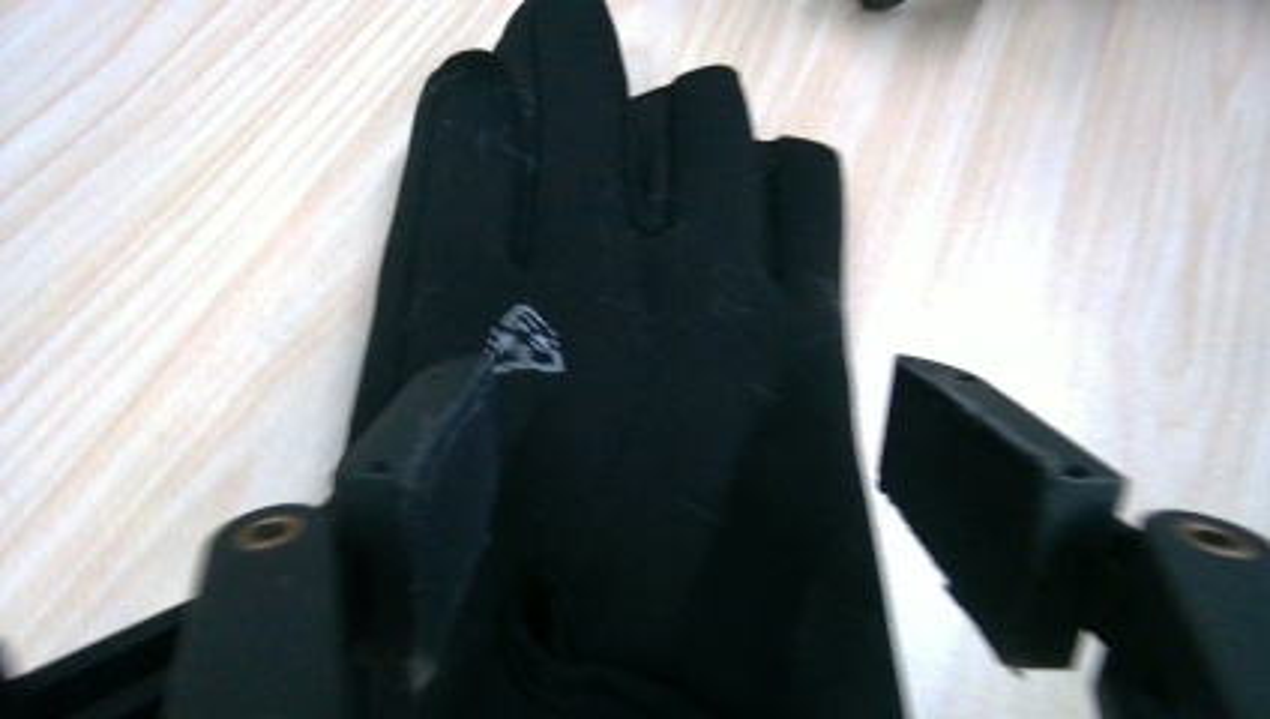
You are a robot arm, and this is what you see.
What depth does the camera see the small white logo at <525, 343> at? In cm, please. Reply in plain English. Answer: That's 14.5 cm.
Report the point-to-point distance between the small white logo at <525, 343> and the black glove at <645, 301>. In cm, please. Reply in plain English. Answer: Around 3.0 cm, point to point.
Could you tell me the width of the small white logo at <525, 343>? In cm, please. Reply in plain English. Answer: My estimate is 1.5 cm.
How far back from the lens is the black glove at <645, 301>? In cm, please. Reply in plain English. Answer: Roughly 15.5 cm.
